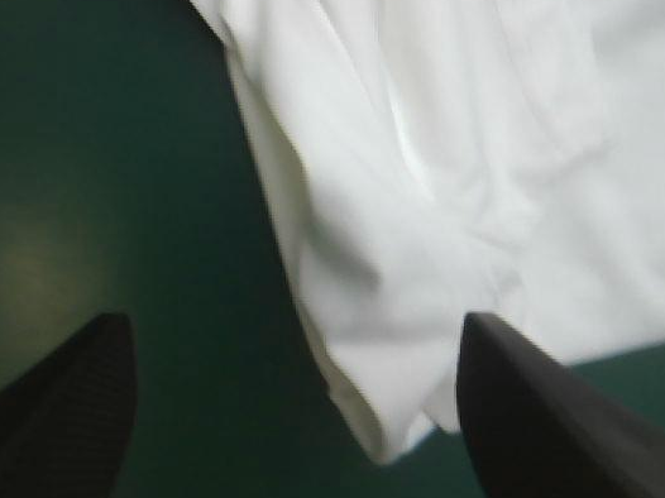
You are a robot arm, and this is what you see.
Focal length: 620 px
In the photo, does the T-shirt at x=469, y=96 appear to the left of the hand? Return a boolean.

false

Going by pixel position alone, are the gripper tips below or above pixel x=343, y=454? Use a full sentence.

In the photo, the gripper tips are above pixel x=343, y=454.

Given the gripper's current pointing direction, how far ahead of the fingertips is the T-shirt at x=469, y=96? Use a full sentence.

Along the gripper's pointing direction, the T-shirt at x=469, y=96 lies ahead of the fingertips by 10.1 cm.

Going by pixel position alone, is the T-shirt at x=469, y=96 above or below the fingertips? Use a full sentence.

The T-shirt at x=469, y=96 appears above the fingertips in the image.

